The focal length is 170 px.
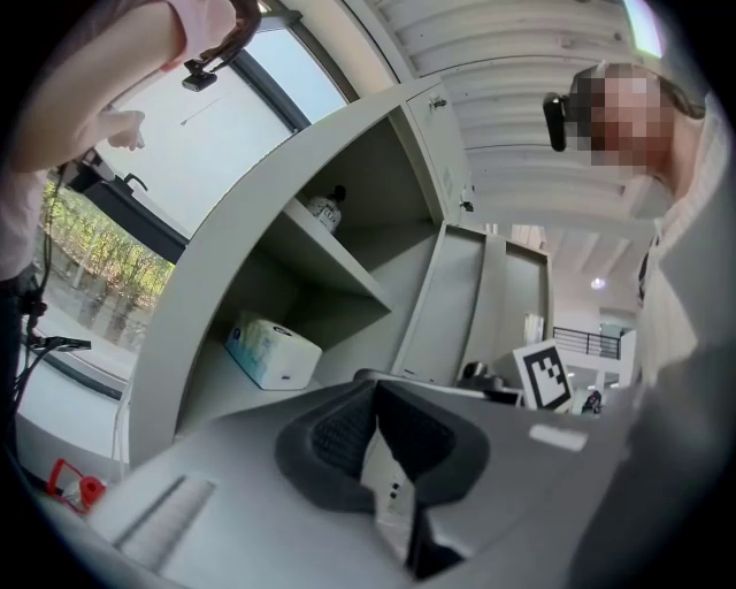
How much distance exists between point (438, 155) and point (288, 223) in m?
0.343

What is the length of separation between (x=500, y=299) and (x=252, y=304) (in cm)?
58.4

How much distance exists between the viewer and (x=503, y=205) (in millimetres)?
1370

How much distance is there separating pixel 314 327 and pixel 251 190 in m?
0.381

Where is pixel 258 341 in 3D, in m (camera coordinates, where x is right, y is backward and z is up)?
(-0.160, -0.219, -0.067)

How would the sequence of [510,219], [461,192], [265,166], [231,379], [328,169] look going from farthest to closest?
1. [510,219]
2. [461,192]
3. [328,169]
4. [231,379]
5. [265,166]

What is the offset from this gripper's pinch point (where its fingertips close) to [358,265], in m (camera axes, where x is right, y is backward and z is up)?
(-0.025, -0.133, 0.095)

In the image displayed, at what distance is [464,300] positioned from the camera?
285 mm

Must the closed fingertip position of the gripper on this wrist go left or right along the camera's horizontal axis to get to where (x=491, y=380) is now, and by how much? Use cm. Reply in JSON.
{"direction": "right", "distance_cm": 9.3}

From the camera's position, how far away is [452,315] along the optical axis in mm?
280

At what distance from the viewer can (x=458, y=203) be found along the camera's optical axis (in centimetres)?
43.9

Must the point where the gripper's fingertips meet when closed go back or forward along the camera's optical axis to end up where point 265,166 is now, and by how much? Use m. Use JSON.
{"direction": "back", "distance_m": 0.025}

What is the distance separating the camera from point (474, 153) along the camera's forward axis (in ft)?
3.985

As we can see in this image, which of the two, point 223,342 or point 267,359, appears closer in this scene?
point 267,359

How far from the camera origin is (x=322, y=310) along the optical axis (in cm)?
43.9

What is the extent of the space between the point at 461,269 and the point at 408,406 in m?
0.302

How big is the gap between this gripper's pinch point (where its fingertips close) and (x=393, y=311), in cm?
22.7

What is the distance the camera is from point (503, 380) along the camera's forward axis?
0.371 feet

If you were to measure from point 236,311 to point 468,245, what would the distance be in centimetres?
59.1

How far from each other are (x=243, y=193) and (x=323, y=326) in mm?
362

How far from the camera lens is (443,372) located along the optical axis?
0.246 metres

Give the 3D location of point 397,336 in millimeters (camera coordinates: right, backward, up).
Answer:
(49, -306, -77)

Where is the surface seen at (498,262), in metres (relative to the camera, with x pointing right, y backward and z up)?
(0.251, -0.291, 0.061)

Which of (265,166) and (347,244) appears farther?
(347,244)

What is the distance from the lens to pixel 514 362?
102 millimetres

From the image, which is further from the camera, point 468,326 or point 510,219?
point 510,219

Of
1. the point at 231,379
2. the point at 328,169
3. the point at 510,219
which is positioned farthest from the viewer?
the point at 510,219
